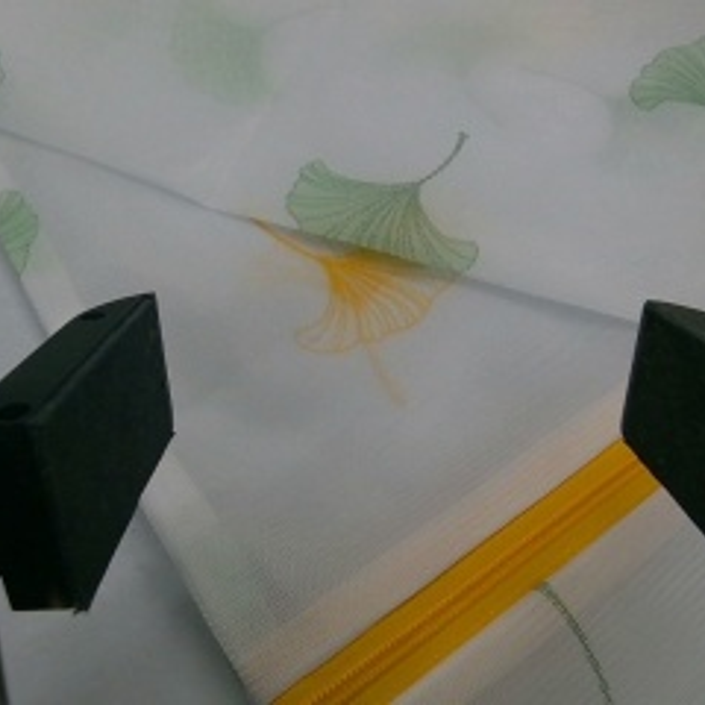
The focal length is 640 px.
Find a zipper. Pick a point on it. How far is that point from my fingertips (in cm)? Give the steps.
Where the fingertips would meet: at (384, 325), depth ≈ 10.8 cm
Zipper: at (483, 586), depth ≈ 12.4 cm
Ahead = object depth - fingertip depth = 12.4 - 10.8 = 1.6 cm
Right of the fingertips ≈ 2.0 cm
Down from the fingertips ≈ 5.0 cm
Total distance = sqrt(ahead^2 + right^2 + down^2) = sqrt(1.6^2 + 2.0^2 + 5.0^2) = 5.6 cm
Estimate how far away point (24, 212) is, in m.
0.176
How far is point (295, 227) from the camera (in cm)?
17.5
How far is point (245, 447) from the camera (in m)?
0.139
